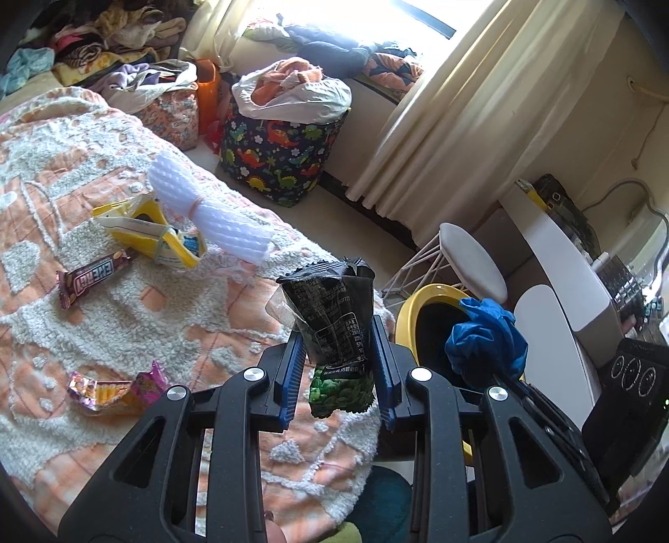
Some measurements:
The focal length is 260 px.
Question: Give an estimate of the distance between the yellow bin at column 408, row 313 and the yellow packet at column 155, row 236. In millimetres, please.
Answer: About 268 millimetres.

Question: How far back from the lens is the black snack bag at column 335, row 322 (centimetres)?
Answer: About 10.8 centimetres.

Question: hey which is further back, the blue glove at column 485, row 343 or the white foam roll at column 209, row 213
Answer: The white foam roll.

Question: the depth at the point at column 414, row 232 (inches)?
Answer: About 54.3 inches.

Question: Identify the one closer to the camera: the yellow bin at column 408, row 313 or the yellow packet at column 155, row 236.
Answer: The yellow packet.

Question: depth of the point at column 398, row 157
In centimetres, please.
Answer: About 110.8 centimetres.

